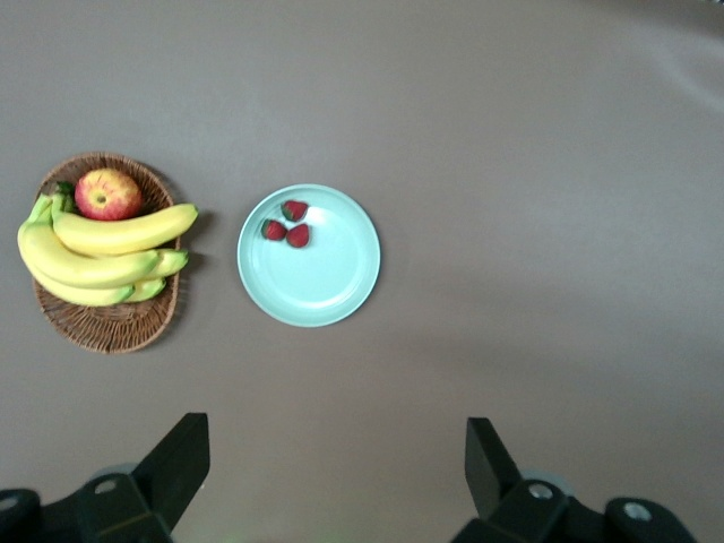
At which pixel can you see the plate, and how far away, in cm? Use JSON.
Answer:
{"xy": [329, 284], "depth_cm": 63.4}

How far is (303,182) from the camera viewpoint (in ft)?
2.030

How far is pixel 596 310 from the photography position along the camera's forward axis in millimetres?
650

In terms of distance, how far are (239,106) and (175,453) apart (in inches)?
22.40

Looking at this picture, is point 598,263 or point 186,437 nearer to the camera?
point 186,437

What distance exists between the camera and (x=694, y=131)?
24.06 inches

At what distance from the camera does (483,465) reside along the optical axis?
12.5cm

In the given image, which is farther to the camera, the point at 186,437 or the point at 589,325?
the point at 589,325

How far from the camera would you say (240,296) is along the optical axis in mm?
643

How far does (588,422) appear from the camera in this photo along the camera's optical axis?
26.63 inches

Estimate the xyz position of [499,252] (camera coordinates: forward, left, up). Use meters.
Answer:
(0.636, -0.194, 0.034)

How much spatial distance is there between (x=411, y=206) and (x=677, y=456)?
1.894 feet

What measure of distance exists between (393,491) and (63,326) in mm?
549

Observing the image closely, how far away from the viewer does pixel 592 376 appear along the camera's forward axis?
66.5 centimetres

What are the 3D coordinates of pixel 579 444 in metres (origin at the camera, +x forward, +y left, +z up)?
(0.681, -0.336, -0.263)

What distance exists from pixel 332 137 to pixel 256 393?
1.291ft

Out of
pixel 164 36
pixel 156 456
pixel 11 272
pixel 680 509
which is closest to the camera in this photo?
pixel 156 456

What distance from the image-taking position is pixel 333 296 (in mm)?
636
